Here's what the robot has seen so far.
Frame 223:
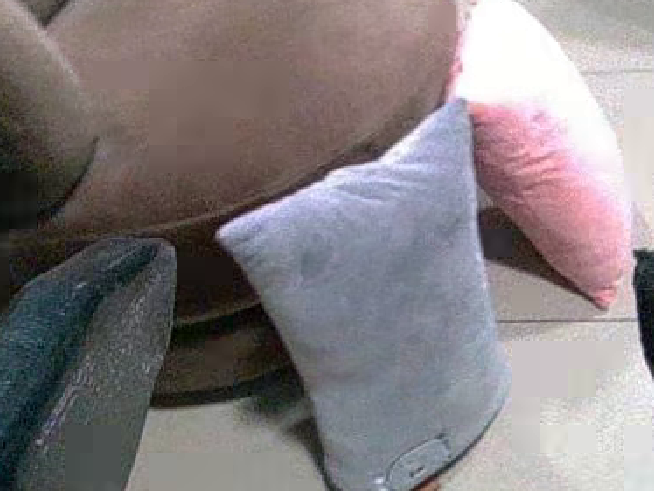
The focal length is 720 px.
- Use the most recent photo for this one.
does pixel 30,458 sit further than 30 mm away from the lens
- yes
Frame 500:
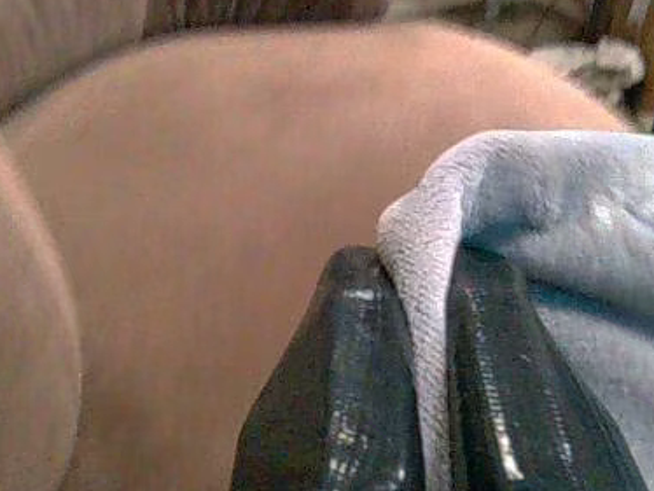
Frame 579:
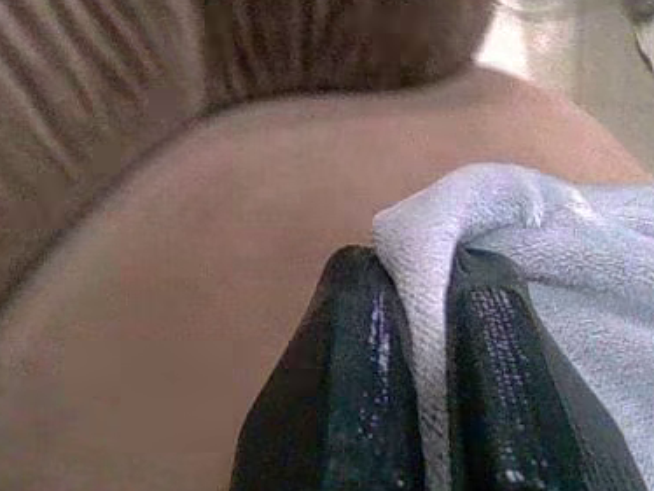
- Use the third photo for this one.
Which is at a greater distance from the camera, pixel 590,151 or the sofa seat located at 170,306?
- I'd go with pixel 590,151.
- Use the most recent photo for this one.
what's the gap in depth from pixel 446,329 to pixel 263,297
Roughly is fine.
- Close to 443 mm.
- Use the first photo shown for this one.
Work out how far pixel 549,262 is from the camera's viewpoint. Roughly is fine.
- That's 981 mm.
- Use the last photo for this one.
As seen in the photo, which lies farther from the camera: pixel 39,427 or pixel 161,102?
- That's pixel 161,102.
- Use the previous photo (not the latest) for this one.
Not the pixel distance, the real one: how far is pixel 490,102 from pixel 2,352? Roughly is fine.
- Close to 419 mm.
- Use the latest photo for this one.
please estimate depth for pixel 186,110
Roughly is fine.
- That's 678 mm.
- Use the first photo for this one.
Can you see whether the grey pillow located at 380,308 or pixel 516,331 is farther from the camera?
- That's pixel 516,331.
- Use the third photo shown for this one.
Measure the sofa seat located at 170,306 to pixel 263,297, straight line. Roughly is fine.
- roughly 69 mm
